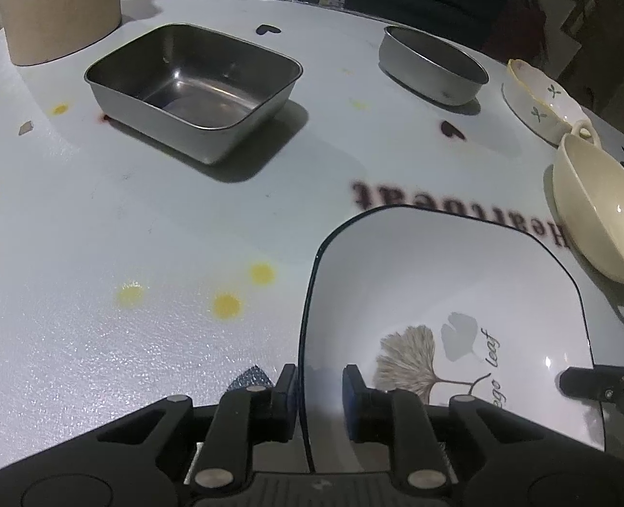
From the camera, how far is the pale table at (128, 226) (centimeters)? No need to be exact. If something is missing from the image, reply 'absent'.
20

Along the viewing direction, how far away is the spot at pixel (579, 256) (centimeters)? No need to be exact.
28

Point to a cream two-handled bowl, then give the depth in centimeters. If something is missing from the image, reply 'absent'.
(611, 216), 32 centimeters

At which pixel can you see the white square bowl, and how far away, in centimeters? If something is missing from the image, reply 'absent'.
(442, 285), 20 centimeters

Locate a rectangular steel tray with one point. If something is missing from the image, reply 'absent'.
(191, 86)

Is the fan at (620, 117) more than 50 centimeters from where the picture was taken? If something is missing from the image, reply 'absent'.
absent

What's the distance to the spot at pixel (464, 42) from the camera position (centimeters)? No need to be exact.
78

